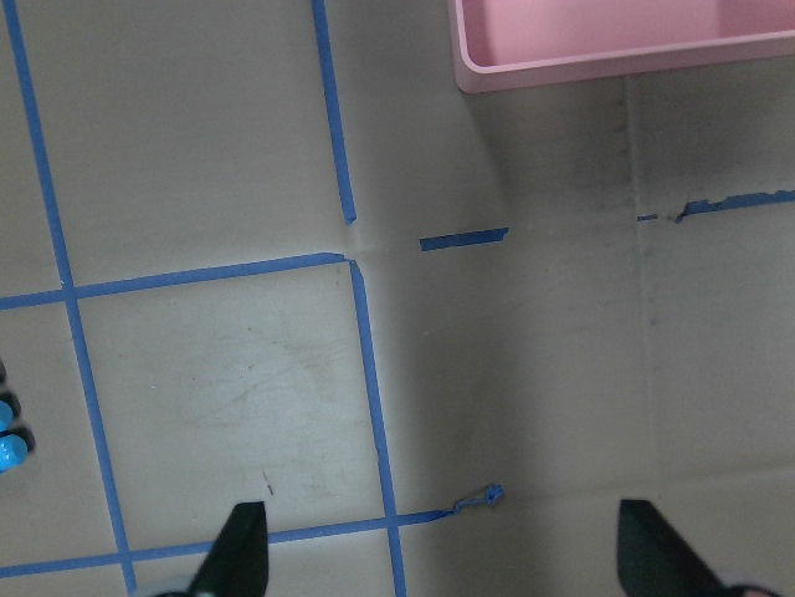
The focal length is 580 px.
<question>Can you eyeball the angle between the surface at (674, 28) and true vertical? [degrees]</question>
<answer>approximately 90°</answer>
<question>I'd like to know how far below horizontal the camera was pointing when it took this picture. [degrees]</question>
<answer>approximately 83°</answer>
